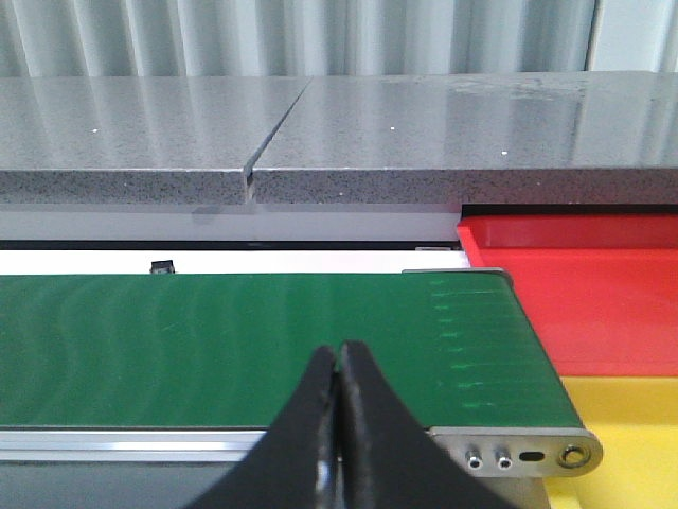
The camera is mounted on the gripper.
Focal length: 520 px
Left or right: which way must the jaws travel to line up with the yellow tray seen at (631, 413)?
Right
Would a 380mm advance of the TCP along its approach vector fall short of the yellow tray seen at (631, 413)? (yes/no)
No
